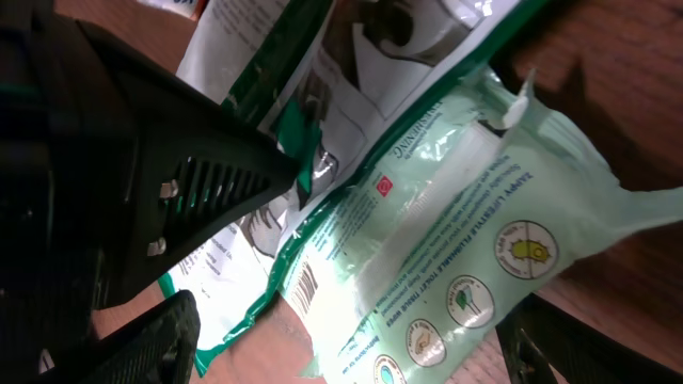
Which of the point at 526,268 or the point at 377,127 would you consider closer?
the point at 526,268

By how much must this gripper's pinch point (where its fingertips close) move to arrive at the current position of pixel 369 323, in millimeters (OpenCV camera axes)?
(11, 10, 20)

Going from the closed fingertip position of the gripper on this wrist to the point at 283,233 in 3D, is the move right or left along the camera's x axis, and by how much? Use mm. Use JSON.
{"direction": "left", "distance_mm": 22}

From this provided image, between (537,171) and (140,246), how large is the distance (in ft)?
0.34

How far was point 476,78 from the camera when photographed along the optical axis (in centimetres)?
9.3

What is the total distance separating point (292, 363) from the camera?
16.8cm

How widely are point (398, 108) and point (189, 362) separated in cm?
9.0

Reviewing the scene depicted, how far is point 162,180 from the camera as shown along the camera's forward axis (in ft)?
0.29

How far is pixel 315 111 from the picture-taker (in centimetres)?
12.7

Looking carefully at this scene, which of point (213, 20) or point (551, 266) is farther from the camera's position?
point (213, 20)

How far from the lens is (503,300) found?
0.09 metres

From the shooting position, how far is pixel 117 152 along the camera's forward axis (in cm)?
6.6

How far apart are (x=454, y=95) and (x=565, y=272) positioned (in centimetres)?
6.3

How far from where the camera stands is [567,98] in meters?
0.10

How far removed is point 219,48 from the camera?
159mm

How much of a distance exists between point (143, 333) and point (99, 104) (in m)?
0.05

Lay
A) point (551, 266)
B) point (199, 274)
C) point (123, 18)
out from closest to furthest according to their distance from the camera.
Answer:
point (551, 266) < point (199, 274) < point (123, 18)

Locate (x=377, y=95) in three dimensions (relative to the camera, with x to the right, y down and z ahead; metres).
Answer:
(0.012, -0.029, 0.104)

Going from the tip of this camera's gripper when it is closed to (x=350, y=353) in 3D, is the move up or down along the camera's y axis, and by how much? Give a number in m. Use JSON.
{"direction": "down", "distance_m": 0.023}

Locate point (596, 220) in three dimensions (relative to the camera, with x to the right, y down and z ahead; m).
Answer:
(0.056, 0.007, 0.075)

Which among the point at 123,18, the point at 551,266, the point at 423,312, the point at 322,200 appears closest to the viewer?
the point at 551,266

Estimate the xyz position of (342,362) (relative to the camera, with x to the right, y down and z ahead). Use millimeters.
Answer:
(1, 62, 125)

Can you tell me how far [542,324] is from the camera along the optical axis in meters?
0.07

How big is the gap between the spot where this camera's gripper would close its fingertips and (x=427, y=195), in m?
0.04

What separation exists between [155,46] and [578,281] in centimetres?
24.3

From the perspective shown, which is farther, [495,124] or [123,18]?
[123,18]
